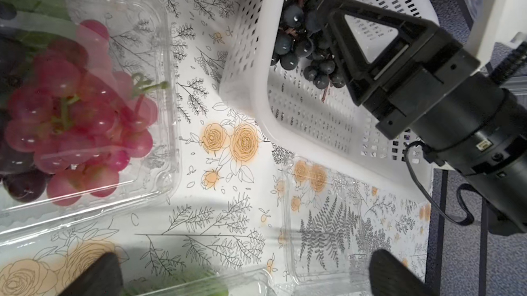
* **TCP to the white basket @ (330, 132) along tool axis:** 279 millimeters
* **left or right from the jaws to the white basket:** Right
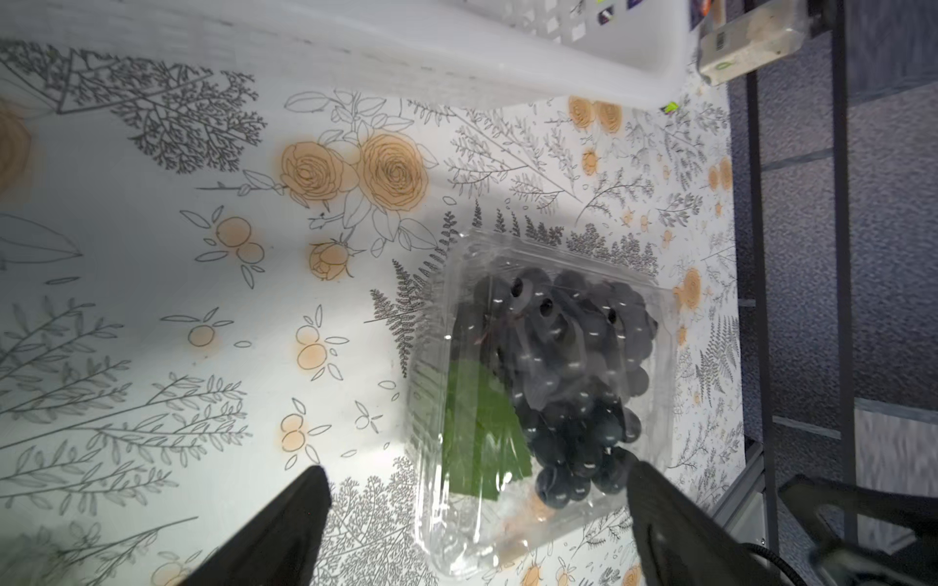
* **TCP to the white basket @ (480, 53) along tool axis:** 40 millimeters
